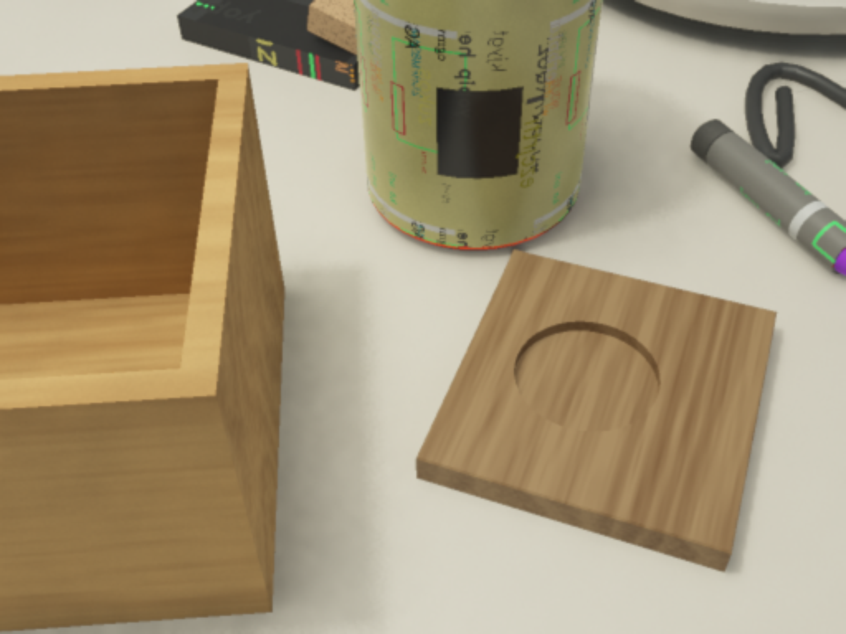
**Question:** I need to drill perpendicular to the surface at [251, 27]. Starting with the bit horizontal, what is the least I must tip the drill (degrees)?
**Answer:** 89

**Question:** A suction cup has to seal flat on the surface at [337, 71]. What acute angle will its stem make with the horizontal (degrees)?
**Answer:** 1

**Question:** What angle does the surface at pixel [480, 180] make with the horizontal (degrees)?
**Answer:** 90

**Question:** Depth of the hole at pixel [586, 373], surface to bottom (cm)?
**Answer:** 0.4

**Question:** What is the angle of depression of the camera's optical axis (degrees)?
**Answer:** 46

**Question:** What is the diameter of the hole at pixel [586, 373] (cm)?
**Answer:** 4.1

